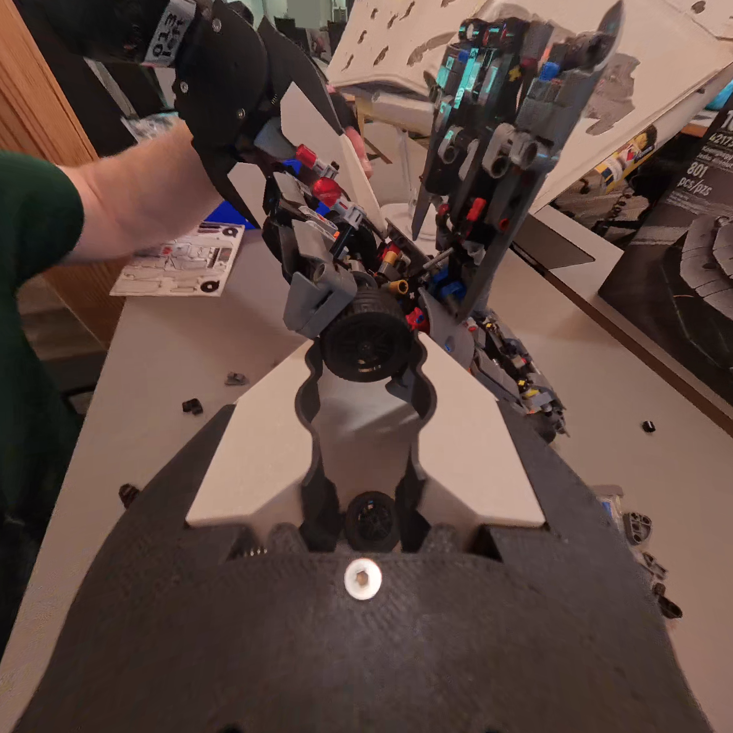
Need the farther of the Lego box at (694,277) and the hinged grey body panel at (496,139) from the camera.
Lego box
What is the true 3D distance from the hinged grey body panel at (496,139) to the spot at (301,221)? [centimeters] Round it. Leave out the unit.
8
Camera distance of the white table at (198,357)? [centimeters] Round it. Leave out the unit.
35
